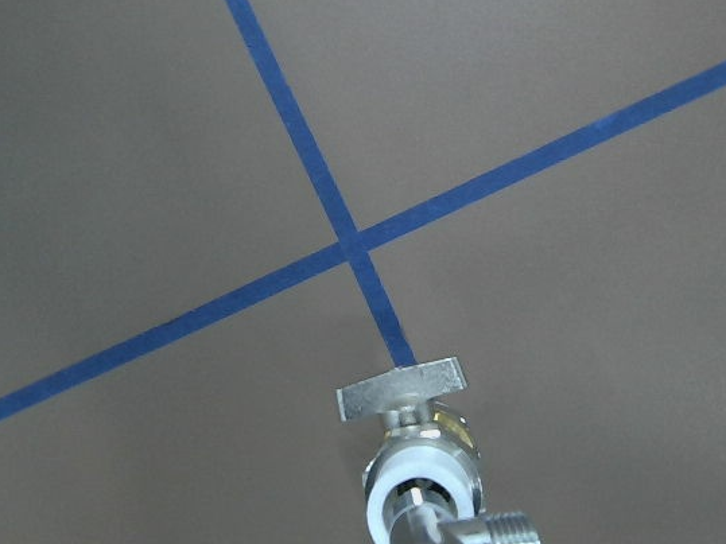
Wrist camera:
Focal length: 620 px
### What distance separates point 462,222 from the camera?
28.1 cm

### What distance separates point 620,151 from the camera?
27.2 cm

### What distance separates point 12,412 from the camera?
30.8 cm

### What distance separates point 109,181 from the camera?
30.3 cm

